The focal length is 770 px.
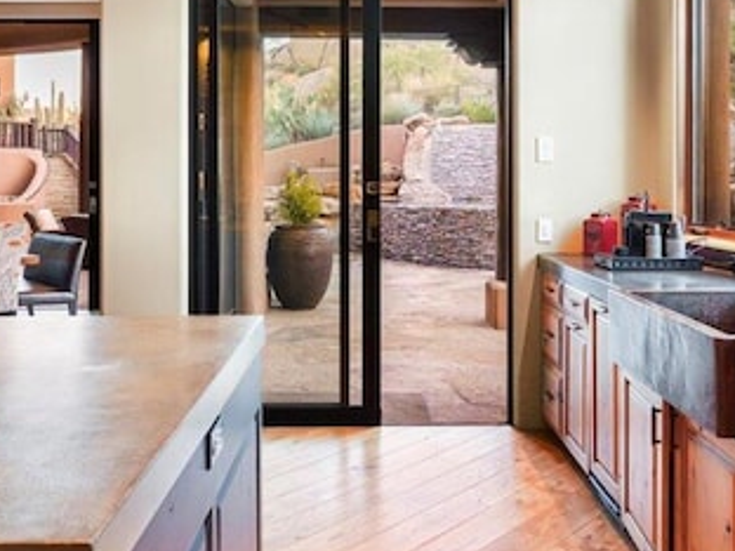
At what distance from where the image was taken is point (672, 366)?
201 cm

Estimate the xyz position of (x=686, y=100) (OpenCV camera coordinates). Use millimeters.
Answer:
(1548, -854, 3636)

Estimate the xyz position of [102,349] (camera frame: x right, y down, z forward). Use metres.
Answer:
(-0.52, 0.14, 1.54)

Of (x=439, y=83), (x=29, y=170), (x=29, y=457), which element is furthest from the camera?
(x=439, y=83)

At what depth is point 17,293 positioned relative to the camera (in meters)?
5.04

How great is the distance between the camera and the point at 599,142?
383cm

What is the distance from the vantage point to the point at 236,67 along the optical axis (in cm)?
402

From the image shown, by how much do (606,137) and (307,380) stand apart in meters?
2.00

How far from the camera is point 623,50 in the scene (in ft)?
12.4

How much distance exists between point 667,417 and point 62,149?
13.2 m

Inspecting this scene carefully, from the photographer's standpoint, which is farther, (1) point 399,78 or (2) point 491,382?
(1) point 399,78

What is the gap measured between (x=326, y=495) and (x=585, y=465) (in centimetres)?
104

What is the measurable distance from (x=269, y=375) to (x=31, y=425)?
3164 millimetres

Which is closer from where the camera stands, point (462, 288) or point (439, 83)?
point (462, 288)

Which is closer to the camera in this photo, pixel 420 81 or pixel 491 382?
pixel 491 382

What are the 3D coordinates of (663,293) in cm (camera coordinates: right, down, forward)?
(97, 5, 251)

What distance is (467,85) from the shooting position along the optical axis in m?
13.8

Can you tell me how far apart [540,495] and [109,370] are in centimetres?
222

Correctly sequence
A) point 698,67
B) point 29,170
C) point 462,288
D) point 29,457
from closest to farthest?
point 29,457 → point 698,67 → point 462,288 → point 29,170

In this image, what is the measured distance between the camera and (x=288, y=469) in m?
3.41

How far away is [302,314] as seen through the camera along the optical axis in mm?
4160

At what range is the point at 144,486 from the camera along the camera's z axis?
33.5 inches

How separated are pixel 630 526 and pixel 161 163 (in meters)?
2.62
